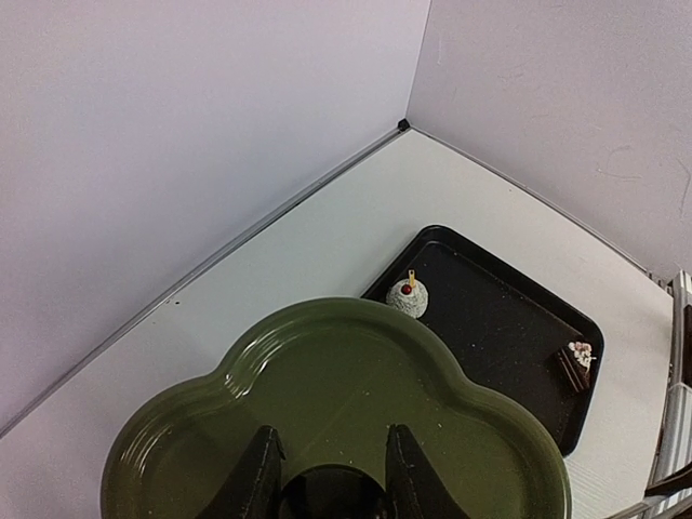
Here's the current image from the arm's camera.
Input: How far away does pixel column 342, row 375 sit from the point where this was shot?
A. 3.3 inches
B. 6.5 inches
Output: B. 6.5 inches
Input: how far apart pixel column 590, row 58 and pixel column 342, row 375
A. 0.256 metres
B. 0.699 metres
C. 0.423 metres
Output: B. 0.699 metres
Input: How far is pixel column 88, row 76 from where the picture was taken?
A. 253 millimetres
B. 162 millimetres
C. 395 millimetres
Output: A. 253 millimetres
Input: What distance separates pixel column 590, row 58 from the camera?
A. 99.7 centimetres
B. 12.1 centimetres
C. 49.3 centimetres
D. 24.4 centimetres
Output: C. 49.3 centimetres
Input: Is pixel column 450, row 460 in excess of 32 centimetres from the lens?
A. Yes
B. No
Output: B. No
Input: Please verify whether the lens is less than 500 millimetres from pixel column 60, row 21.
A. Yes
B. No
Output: A. Yes
